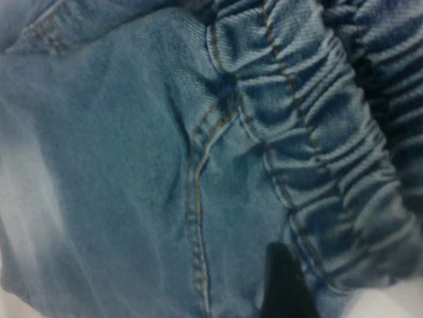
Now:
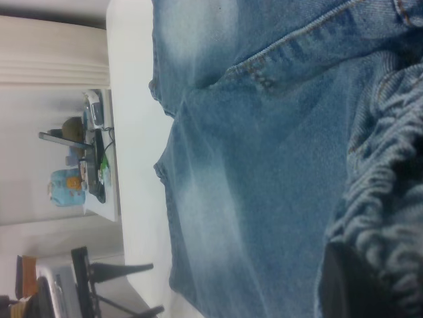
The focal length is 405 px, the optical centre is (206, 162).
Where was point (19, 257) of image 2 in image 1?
out of view
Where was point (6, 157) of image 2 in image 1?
out of view
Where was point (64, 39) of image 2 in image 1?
out of view
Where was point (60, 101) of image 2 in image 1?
out of view
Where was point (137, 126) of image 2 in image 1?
out of view
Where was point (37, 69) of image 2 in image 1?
out of view
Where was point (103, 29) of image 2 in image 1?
out of view
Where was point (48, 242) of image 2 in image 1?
out of view
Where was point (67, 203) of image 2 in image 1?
out of view
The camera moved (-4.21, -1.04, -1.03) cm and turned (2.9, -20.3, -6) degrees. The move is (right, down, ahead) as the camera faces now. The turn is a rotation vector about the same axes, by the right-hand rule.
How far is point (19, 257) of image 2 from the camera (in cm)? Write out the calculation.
Match in image 1: out of view, so can't triangulate
Estimated depth ≈ 300.6 cm
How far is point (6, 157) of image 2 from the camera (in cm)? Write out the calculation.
Match in image 1: out of view, so can't triangulate
Estimated depth ≈ 295.4 cm
